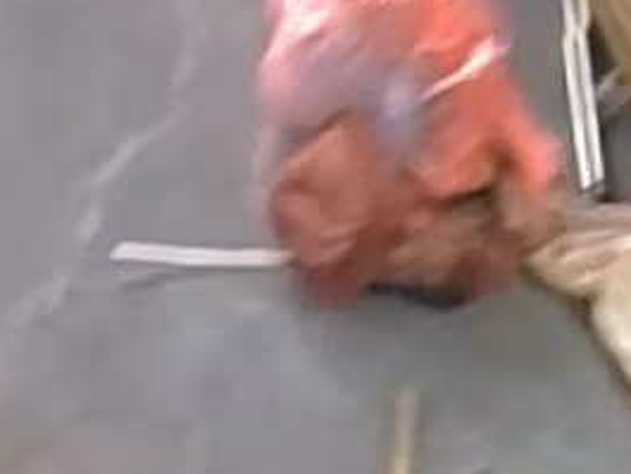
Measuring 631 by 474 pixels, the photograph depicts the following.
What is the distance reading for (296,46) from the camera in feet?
3.73

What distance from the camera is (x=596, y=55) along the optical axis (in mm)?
1249

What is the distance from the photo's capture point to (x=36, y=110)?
1194 millimetres

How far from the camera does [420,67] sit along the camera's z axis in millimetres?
1109

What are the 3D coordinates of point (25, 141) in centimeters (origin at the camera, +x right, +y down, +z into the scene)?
(-17.9, -5.9, 117.2)

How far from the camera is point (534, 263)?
1121 millimetres

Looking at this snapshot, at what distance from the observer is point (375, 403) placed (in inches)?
41.23

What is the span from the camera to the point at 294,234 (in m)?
1.10

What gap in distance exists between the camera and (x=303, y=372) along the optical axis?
1054 mm

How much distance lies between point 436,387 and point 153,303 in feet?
0.55

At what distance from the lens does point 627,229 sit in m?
1.12

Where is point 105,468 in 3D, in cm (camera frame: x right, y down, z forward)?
(-10.9, 12.0, 99.1)

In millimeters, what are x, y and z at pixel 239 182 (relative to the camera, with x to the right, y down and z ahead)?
(-46, -33, 1159)
